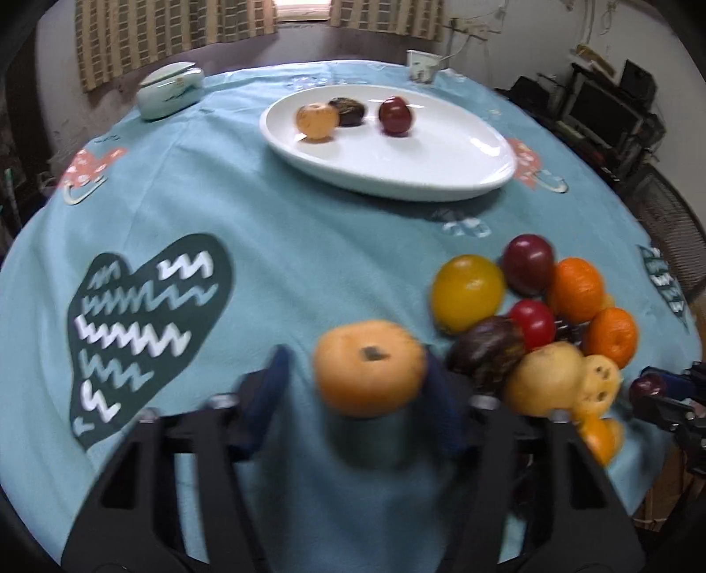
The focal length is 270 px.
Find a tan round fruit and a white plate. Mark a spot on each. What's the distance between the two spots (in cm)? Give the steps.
Tan round fruit: at (369, 366), depth: about 9.6 cm
White plate: at (452, 156), depth: about 24.9 cm
Offset in the image plane: about 18.9 cm
Depth offset = 24.9 - 9.6 = 15.3 cm
Straight-line distance = sqrt(offset in the image plane^2 + depth offset^2) = sqrt(18.9^2 + 15.3^2) = 24.3 cm
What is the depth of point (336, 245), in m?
0.165
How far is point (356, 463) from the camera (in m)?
0.096
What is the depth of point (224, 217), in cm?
17.5
